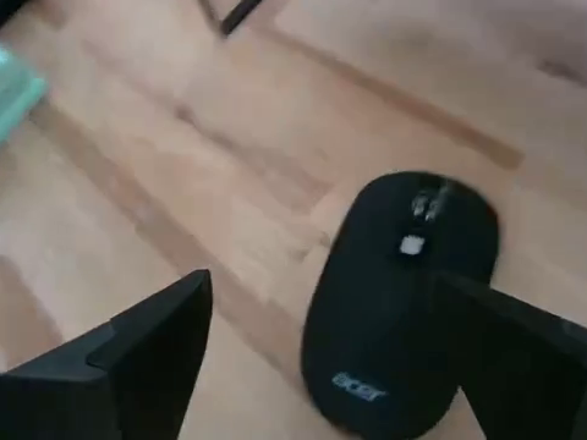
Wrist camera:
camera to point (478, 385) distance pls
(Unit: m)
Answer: 0.085
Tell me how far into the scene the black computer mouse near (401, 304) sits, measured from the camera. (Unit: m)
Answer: 0.167
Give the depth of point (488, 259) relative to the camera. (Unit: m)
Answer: 0.170
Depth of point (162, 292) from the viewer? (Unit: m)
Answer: 0.088
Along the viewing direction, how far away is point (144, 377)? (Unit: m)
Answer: 0.066
